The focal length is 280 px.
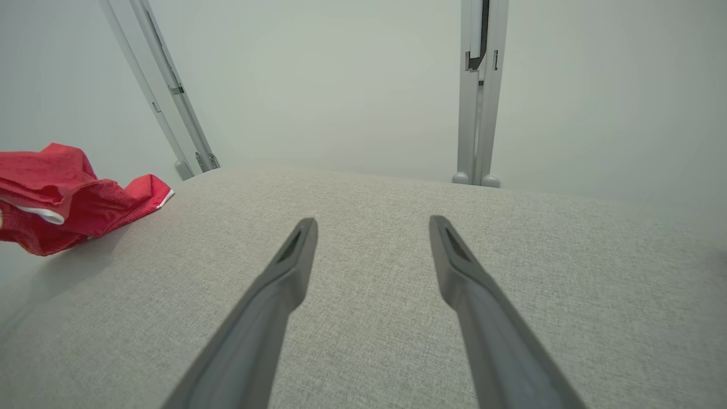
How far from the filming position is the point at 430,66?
1.937ft

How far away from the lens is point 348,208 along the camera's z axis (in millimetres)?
360

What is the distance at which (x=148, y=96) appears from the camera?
93.3cm

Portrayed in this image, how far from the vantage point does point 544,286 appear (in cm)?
22.1

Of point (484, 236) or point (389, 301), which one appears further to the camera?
point (484, 236)

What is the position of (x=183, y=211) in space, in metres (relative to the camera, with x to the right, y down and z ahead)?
(-0.276, 0.013, 0.426)

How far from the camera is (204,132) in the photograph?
3.543ft

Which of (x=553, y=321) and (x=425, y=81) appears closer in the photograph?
(x=553, y=321)

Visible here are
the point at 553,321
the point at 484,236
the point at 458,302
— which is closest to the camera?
the point at 458,302

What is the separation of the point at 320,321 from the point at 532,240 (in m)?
0.209

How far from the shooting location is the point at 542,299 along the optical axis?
0.694ft

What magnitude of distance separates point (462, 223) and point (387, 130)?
1.522ft

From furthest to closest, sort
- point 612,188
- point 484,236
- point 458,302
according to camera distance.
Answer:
point 612,188 → point 484,236 → point 458,302

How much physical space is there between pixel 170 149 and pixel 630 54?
1284 millimetres

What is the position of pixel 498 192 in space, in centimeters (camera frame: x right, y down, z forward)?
(17.0, -1.3, 35.7)

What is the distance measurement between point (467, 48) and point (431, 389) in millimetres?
579

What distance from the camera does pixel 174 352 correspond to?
22.1cm

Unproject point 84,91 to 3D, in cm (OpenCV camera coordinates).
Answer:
(-82.5, -33.0, 79.2)

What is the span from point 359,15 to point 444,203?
493 millimetres

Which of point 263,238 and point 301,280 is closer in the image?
point 301,280

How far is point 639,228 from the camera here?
10.50 inches

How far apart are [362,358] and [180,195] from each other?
1.495 ft

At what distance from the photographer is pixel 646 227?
0.267 meters
